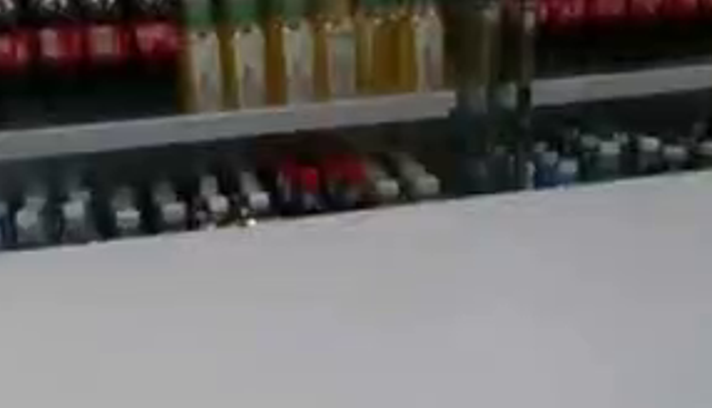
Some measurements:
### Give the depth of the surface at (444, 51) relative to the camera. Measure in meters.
1.387 meters

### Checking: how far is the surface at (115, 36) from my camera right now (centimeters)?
121.5 centimeters

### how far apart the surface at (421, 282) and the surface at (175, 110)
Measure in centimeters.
89.8 centimeters

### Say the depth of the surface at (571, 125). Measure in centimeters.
165.0 centimeters

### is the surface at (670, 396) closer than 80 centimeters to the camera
yes

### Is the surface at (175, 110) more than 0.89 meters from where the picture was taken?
yes

